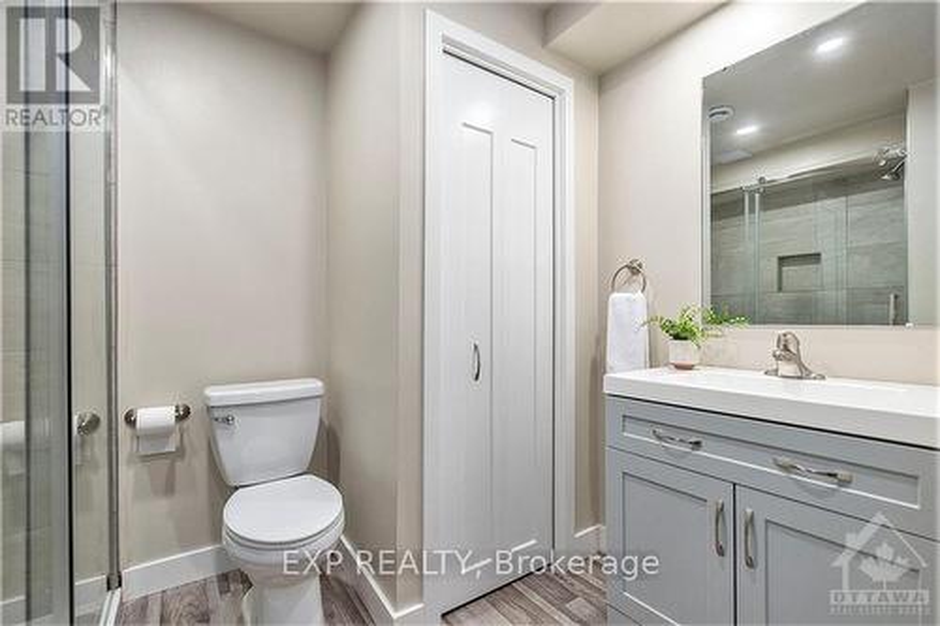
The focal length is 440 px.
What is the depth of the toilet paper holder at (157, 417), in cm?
173.1
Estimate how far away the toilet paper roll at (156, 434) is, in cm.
170.0
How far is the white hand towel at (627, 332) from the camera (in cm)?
177.4
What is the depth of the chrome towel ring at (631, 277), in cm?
191.3
